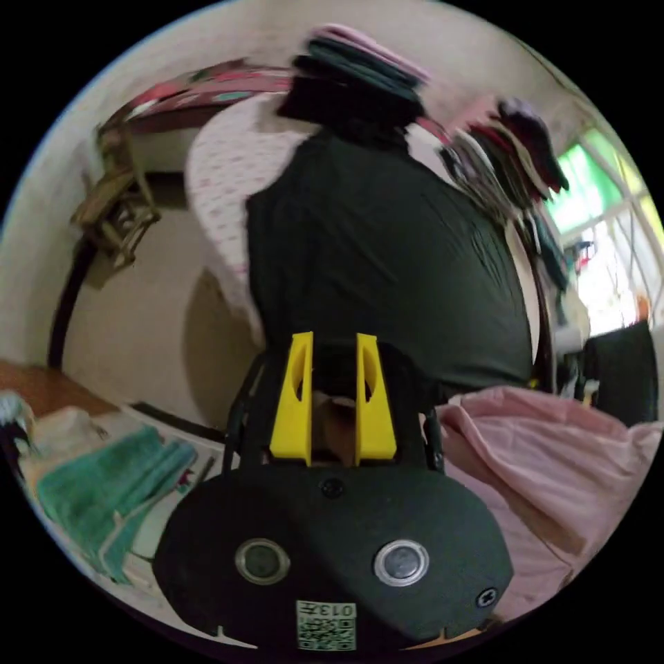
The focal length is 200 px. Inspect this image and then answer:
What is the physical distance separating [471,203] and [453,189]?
0.343 ft

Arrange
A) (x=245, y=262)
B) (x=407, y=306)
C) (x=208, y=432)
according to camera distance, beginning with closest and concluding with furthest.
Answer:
(x=245, y=262)
(x=407, y=306)
(x=208, y=432)

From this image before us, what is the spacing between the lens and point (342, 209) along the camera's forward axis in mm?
298

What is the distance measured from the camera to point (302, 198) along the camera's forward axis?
0.277 m

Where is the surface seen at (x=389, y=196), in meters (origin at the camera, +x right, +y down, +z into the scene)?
(0.120, -0.305, 0.351)

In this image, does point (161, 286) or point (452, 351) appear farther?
point (161, 286)

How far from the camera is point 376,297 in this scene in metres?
0.284

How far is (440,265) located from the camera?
357mm

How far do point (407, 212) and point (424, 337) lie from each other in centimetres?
27.9

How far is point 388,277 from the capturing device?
299mm

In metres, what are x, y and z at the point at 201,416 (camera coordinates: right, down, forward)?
(-0.755, 0.453, 0.904)

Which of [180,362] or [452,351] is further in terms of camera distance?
[180,362]

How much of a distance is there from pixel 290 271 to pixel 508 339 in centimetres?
58.4

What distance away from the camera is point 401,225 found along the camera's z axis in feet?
1.120

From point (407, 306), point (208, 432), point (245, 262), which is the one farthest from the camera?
point (208, 432)

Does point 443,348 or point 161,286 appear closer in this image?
point 443,348

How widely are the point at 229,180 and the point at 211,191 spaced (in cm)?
4.0

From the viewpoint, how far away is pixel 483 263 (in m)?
0.440

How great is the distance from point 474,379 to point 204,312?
128.4 cm

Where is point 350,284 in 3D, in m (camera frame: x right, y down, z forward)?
(0.023, -0.075, 0.273)

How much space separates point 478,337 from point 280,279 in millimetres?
409

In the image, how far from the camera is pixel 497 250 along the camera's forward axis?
0.513 meters

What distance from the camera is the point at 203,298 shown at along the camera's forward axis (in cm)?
102.5
